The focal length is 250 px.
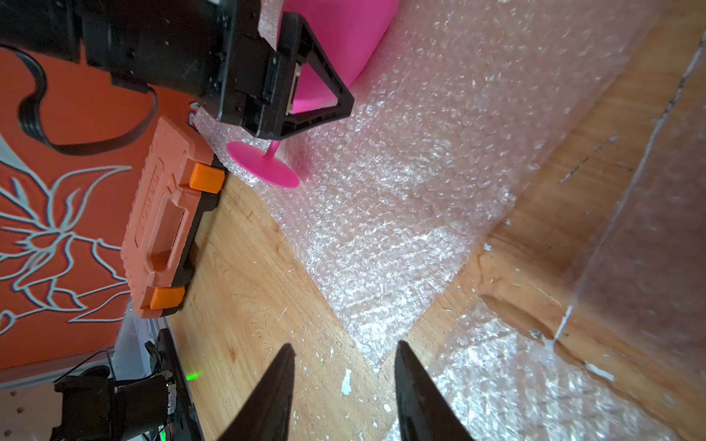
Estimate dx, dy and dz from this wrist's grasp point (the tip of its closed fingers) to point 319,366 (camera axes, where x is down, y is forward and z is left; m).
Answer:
(0.076, 0.128, 0.025)

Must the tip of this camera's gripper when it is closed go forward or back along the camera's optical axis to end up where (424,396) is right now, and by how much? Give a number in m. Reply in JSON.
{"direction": "back", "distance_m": 0.027}

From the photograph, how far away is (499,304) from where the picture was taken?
0.483ft

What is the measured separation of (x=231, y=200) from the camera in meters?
0.361

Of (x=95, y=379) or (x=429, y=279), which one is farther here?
(x=95, y=379)

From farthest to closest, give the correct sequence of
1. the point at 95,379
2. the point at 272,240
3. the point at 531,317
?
1. the point at 95,379
2. the point at 272,240
3. the point at 531,317

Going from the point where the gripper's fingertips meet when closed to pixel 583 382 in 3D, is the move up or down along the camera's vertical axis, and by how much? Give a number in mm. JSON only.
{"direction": "down", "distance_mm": 26}

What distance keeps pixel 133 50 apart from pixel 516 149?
21.6 centimetres

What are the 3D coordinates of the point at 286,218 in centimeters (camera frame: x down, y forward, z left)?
(0.2, 27.8, 6.7)

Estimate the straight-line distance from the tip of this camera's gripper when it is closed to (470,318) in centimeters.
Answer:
9.8

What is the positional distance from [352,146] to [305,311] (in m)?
0.156

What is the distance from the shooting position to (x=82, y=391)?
0.959 ft

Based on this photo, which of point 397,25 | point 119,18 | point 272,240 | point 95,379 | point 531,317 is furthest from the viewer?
point 95,379

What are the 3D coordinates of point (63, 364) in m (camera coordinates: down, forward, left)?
(0.313, 0.556, 0.637)

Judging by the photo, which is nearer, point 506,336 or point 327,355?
point 506,336

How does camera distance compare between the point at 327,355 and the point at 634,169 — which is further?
the point at 327,355

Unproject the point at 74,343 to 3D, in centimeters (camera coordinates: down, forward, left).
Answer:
(27.0, 56.4, 62.0)

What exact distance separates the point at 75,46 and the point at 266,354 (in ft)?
0.878

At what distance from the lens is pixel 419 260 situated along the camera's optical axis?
0.590 ft

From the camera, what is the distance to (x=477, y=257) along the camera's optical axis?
0.157m

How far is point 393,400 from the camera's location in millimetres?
178

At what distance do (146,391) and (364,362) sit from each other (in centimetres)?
35.2

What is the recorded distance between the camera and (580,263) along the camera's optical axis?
0.420ft

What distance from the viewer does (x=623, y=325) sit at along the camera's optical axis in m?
0.116

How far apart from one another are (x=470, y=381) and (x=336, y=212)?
0.506 feet

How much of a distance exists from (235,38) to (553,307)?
219mm

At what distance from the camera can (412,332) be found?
176mm
